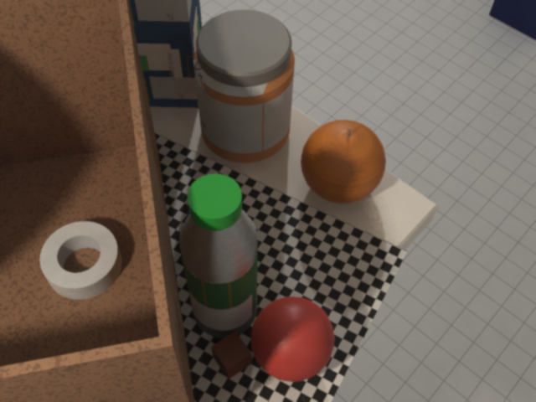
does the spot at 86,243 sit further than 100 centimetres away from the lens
no
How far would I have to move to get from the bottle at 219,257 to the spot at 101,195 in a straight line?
19.5 centimetres
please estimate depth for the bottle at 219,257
37.3 centimetres
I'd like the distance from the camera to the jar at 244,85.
47.5 centimetres
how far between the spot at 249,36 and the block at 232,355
23.7 centimetres
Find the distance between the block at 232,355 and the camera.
43.8 centimetres
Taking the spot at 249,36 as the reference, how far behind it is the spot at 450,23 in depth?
150.0 centimetres
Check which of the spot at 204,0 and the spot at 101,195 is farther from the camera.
the spot at 204,0
